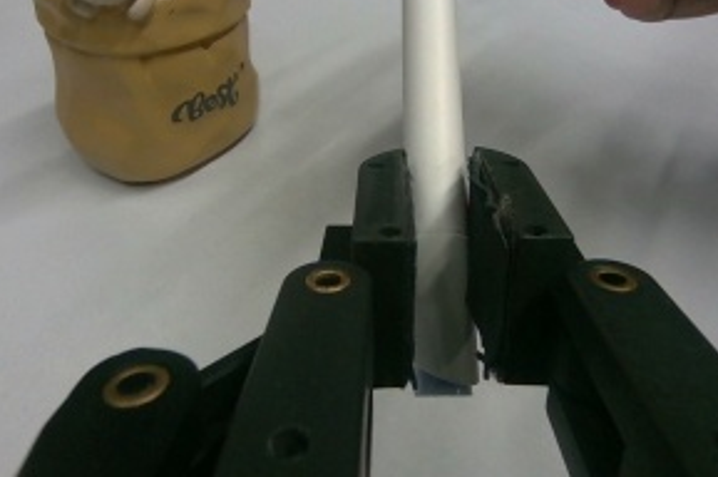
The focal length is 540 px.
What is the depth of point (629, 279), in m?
0.071
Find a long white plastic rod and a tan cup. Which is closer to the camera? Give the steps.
Long white plastic rod: at (443, 361), depth ≈ 8.4 cm
Tan cup: at (155, 75), depth ≈ 19.5 cm
Compare the depths: 8.4 < 19.5
Answer: long white plastic rod
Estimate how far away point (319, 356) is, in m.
0.058
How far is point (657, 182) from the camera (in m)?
0.252
